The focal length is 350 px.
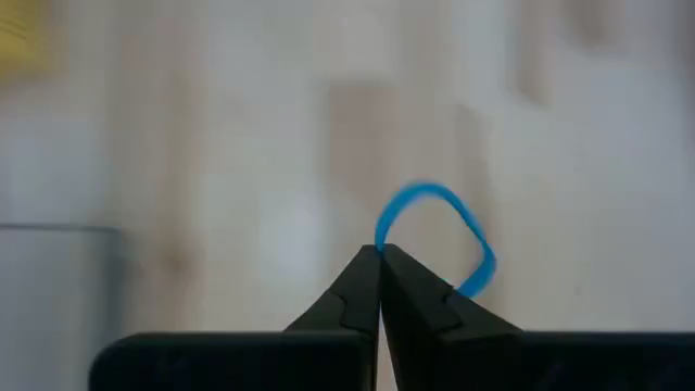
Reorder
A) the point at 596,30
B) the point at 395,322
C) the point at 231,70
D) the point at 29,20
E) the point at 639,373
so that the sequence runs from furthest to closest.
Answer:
the point at 29,20
the point at 231,70
the point at 596,30
the point at 395,322
the point at 639,373

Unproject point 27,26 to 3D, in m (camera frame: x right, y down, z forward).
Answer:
(-0.249, -0.133, 0.269)

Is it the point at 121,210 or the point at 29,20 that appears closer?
the point at 121,210

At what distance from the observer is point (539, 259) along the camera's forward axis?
197 millimetres

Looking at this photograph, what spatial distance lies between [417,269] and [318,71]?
0.177 metres

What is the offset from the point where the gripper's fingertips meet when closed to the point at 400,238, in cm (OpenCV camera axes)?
(2.0, 0.5, 10.1)

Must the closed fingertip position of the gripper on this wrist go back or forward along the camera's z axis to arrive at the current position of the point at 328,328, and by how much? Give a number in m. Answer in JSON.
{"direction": "back", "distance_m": 0.051}

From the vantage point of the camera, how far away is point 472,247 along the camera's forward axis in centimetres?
20.4

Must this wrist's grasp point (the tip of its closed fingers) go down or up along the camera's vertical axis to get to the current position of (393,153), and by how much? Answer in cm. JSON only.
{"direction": "up", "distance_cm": 4.7}

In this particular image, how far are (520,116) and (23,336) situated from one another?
0.367m

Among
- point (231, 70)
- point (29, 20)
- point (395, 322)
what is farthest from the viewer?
point (29, 20)

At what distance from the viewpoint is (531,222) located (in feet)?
0.654

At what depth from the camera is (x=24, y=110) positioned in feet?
0.866

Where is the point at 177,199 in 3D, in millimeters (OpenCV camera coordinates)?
(-117, 0, 237)

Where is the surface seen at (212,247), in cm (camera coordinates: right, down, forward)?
(-9.0, 3.2, 23.1)

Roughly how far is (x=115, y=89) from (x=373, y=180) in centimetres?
19.9

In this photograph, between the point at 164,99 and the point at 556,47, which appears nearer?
the point at 556,47

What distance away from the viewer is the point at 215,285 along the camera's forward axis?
22.8 centimetres

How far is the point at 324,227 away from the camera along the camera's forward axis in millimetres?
219

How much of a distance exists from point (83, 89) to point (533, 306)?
337 millimetres

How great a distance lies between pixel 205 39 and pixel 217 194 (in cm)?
10.9

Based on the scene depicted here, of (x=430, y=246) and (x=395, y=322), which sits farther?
(x=430, y=246)

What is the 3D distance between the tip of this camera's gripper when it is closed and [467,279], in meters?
0.113

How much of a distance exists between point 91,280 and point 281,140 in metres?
0.166

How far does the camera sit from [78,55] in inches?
10.22

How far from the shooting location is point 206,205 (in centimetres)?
23.3

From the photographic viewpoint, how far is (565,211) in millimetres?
197
